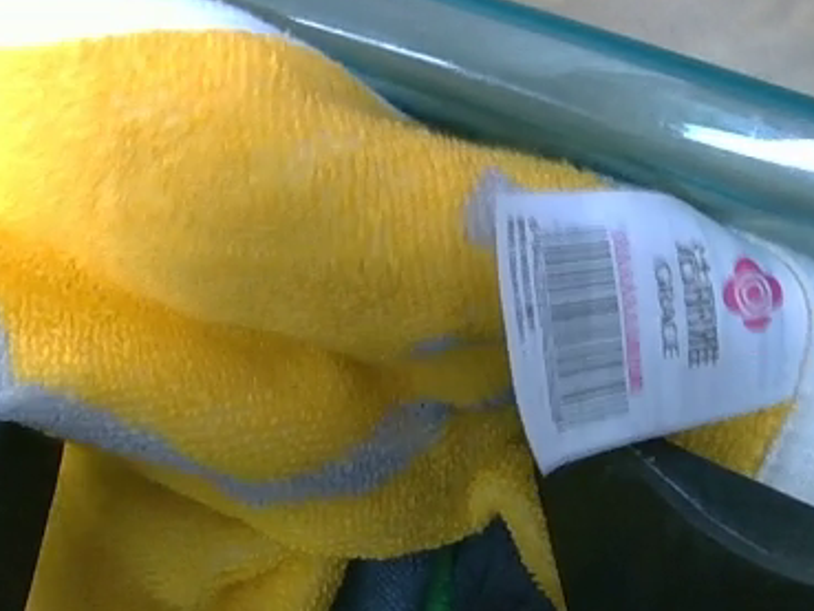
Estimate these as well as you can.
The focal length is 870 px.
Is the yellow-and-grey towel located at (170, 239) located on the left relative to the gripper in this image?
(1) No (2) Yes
2
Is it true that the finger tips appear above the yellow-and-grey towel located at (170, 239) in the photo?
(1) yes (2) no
2
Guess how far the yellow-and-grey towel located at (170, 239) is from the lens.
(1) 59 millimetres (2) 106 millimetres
2
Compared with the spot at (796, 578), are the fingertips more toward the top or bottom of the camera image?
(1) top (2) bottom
1
